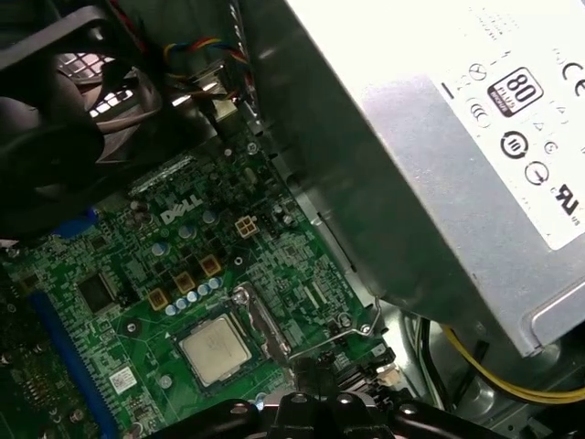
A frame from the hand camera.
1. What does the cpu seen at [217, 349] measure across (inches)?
About 1.3 inches
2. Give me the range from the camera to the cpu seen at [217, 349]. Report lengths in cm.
About 21.1 centimetres
